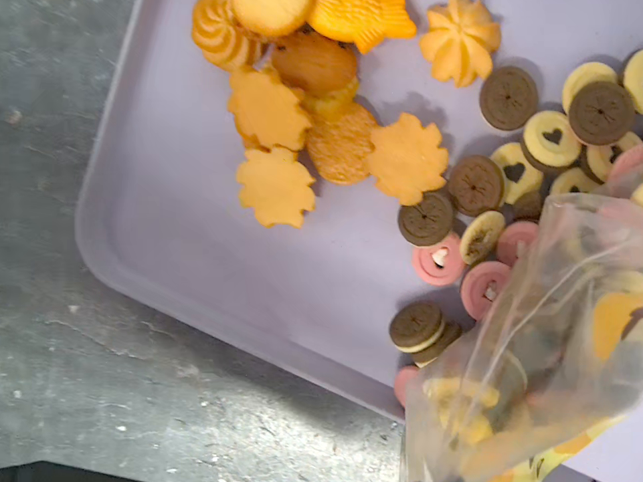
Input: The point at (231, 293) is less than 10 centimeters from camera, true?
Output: no
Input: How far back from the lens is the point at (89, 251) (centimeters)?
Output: 30.7 centimeters
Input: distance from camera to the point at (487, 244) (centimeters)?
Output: 22.7 centimeters
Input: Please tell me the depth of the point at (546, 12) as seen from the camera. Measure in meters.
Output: 0.225 meters
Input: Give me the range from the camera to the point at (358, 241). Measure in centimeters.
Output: 26.2 centimeters
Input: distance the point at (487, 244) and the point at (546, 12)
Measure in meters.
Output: 0.121 meters
